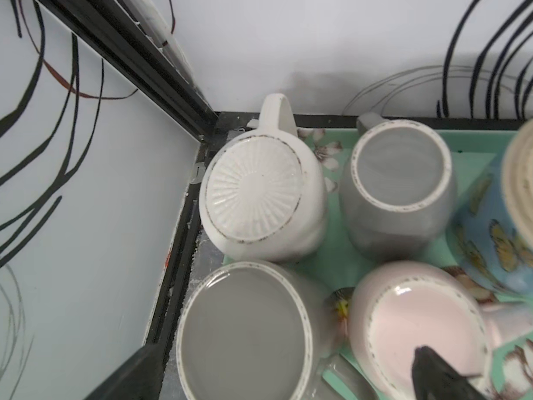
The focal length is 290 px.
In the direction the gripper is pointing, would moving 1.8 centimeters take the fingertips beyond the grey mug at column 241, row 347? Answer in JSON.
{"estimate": false}
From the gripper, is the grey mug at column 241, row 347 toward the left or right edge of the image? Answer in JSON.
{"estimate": "left"}
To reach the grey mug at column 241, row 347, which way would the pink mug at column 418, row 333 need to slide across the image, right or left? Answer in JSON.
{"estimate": "left"}
